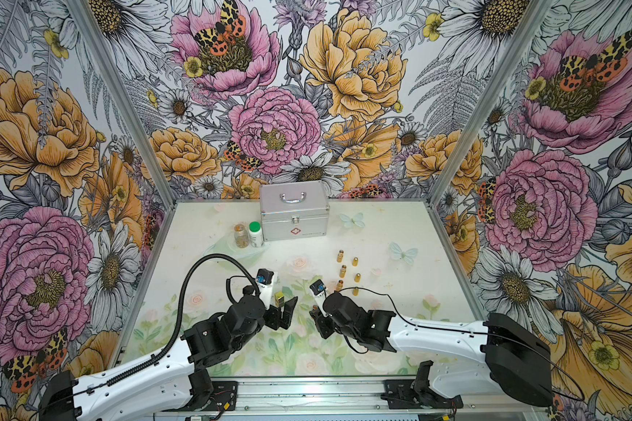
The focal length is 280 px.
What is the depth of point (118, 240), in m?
0.913
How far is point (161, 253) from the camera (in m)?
1.064
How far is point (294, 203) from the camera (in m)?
1.024
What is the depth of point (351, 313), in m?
0.630
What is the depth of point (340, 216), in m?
1.184
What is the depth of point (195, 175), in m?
1.175
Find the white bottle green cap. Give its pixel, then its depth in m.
(255, 228), 1.017 m
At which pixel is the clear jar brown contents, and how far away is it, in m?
(241, 238), 1.055 m
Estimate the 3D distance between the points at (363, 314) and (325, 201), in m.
0.477
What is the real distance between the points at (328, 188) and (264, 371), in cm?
77.8
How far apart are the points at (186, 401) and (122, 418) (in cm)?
14.2
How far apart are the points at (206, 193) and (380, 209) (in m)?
0.790
